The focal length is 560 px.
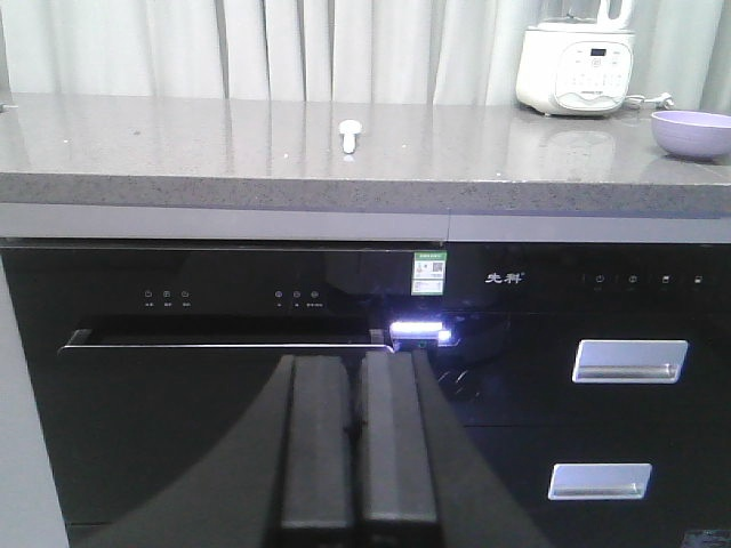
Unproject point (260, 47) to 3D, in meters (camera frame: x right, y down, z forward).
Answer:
(-0.207, -0.447, 1.254)

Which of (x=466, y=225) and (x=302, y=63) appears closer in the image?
(x=466, y=225)

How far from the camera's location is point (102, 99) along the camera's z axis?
1.22 m

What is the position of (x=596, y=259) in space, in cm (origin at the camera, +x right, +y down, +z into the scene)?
(33.5, 1.4, 79.0)

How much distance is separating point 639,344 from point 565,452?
21.8 cm

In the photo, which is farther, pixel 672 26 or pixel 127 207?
pixel 672 26

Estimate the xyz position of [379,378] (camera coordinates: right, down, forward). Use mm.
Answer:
(4, 23, 101)

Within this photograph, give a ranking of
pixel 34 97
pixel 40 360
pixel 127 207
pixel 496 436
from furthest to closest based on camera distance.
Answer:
1. pixel 34 97
2. pixel 496 436
3. pixel 40 360
4. pixel 127 207

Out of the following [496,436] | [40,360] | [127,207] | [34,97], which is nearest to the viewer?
[127,207]

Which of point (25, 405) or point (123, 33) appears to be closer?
point (25, 405)

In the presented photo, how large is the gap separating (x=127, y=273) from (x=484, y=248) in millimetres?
482

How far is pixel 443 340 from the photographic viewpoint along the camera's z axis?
0.83 meters

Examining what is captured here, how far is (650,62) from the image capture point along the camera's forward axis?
1.30 meters

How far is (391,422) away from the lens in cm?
9.0

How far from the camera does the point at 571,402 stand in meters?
0.88

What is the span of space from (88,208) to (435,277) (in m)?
0.46

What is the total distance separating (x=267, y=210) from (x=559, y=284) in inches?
16.52

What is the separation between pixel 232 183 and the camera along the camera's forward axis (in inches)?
28.25

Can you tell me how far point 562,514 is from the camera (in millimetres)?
978

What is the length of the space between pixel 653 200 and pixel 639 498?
0.54 metres

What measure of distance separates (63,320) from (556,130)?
87.1 cm

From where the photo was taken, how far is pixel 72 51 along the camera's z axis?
4.108ft

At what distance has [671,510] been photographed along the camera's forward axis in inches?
38.64
